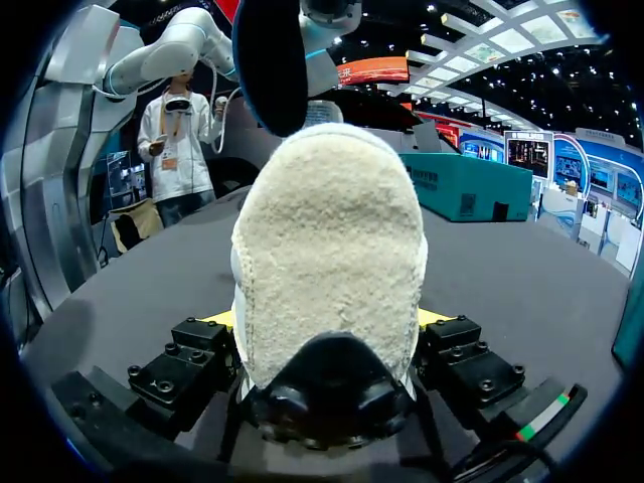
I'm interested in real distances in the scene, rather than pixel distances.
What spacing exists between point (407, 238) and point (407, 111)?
2.90 meters

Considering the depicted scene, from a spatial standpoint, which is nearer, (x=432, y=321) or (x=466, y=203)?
(x=432, y=321)

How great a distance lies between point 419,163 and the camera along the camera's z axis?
1.712 feet

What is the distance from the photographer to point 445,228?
35.4 centimetres

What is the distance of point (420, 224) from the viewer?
6.2 centimetres

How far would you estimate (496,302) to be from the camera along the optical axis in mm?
149

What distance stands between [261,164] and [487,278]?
261.2 centimetres

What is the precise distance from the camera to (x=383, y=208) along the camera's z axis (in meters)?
0.06

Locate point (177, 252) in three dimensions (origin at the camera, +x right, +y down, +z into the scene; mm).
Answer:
(-225, 31, 265)

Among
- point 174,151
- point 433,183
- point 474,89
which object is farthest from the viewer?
point 474,89

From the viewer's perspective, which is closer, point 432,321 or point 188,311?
point 432,321

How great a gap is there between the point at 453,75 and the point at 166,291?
772.9cm

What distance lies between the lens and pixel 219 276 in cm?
21.2

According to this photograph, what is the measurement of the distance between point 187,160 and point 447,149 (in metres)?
2.98

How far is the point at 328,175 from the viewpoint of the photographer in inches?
2.26

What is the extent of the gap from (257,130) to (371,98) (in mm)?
1479

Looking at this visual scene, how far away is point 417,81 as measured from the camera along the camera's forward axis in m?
4.96

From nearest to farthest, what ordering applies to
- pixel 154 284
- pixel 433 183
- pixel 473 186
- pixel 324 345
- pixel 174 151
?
pixel 324 345 → pixel 154 284 → pixel 473 186 → pixel 433 183 → pixel 174 151

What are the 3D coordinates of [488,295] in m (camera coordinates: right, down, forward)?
(0.162, 0.064, 0.161)

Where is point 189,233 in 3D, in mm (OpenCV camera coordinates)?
(-254, 5, 338)

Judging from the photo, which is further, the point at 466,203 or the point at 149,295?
the point at 466,203

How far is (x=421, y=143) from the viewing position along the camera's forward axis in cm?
83.7

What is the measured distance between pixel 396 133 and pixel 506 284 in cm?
267.0
